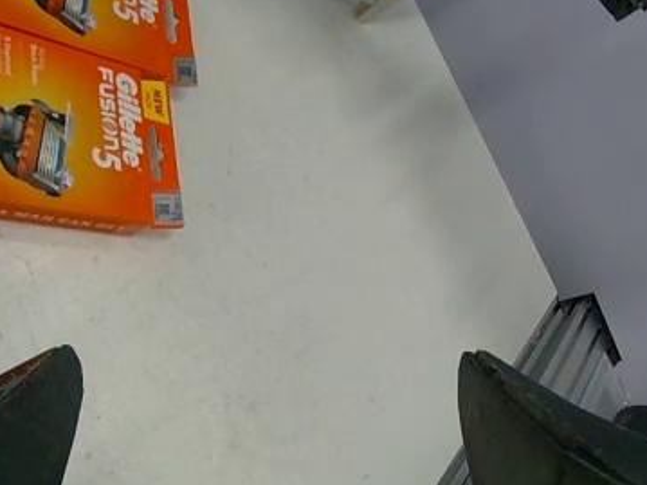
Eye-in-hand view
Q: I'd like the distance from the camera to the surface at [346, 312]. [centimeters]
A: Looks like 53 cm.
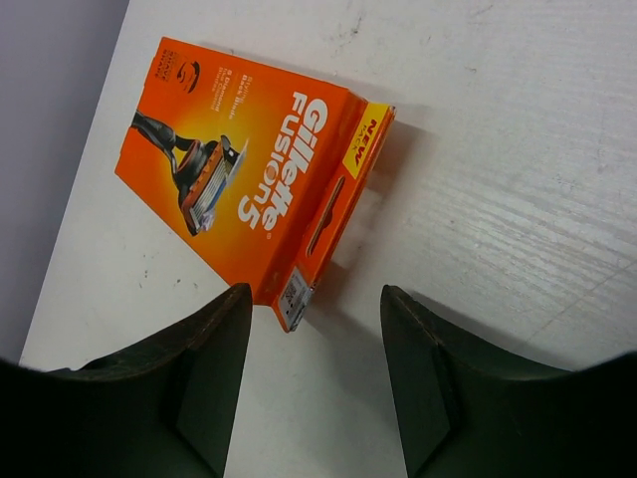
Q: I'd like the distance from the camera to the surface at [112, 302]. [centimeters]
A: Looks like 31 cm.
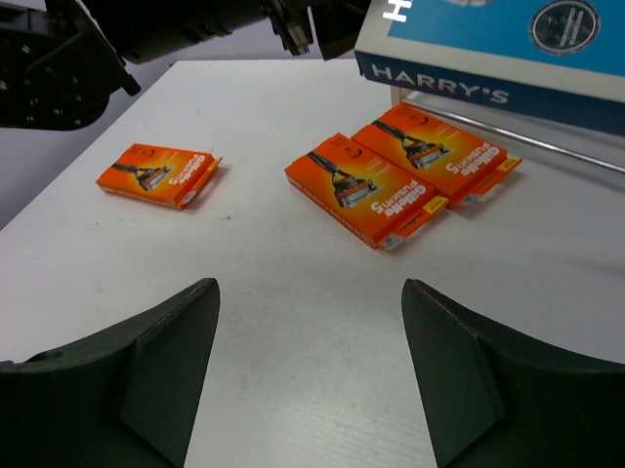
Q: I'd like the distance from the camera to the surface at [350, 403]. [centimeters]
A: Looks like 33 cm.
